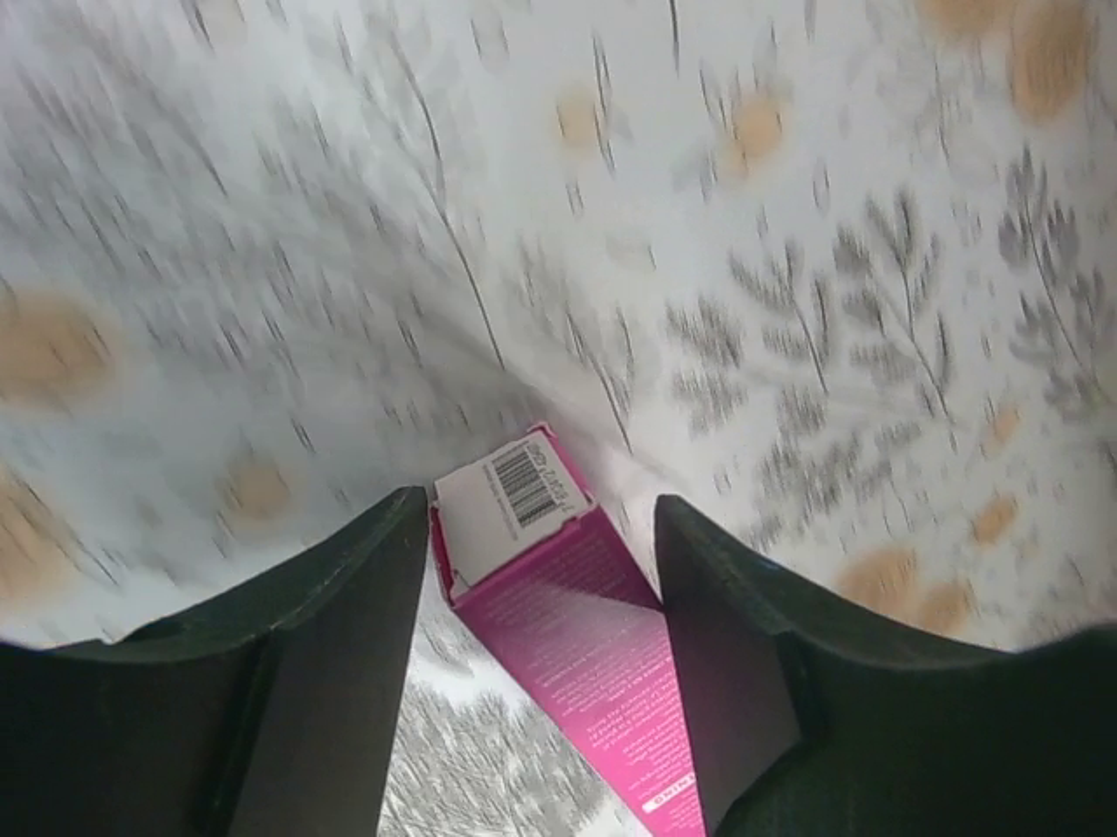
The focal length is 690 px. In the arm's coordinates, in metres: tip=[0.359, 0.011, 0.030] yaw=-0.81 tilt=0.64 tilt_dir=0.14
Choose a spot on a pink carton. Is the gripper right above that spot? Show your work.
Pink carton: at (541, 576)
Going straight down, the gripper lands at: (538, 507)
Gap right in the picture ≈ -0.009 m
Gap up in the picture ≈ 0.000 m
Picture right, in the arm's axes = (cos(yaw), sin(yaw)) = (cos(-0.81), sin(-0.81)) = (0.689, -0.724)
Picture up, in the arm's axes = (-sin(yaw), cos(yaw)) = (0.724, 0.689)
Move = gap right × picture right + gap up × picture up = -0.009 × (0.689, -0.724) + 0.000 × (0.724, 0.689) = (-0.006, 0.007) m
Target = tip + move = (0.359, 0.011) + (-0.006, 0.007) = (0.353, 0.018) m
Length of the move = √((-0.006)² + 0.007²) = 0.009 m
Lined up (within 0.02 m)? 0.009 < 0.02, so yes
